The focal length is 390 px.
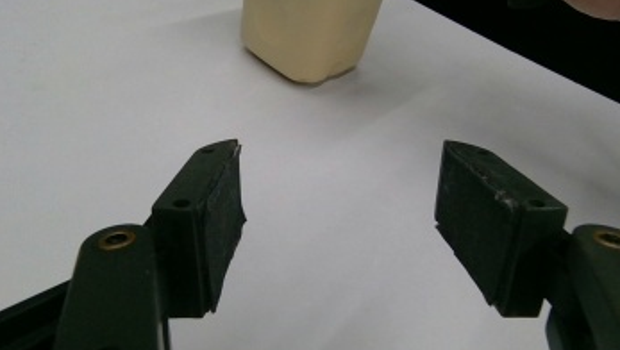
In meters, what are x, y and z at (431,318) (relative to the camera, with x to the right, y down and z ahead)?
(0.058, 0.068, 0.184)

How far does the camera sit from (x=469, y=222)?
94mm

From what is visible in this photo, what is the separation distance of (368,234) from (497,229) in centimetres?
13.0

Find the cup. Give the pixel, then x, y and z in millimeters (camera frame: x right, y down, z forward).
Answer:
(315, 13), at (4, -105, 249)

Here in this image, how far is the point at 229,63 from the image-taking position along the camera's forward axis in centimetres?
29.6

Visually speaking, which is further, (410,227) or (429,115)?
(429,115)

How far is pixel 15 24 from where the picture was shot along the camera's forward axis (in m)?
0.271

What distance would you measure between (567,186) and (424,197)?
125 mm

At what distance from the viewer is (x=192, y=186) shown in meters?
0.082

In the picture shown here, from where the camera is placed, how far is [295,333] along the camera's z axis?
0.540ft

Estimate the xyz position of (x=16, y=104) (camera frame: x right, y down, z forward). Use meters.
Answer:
(-0.166, -0.040, 0.219)

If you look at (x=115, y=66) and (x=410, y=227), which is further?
(x=115, y=66)

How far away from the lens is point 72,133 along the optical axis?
214 millimetres

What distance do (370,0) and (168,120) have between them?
0.528 ft

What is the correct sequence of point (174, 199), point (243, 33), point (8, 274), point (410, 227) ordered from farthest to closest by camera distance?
point (243, 33)
point (410, 227)
point (8, 274)
point (174, 199)

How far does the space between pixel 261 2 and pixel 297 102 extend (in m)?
0.074

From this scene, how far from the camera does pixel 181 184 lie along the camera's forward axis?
8.3 centimetres

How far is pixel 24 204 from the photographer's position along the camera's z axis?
178mm
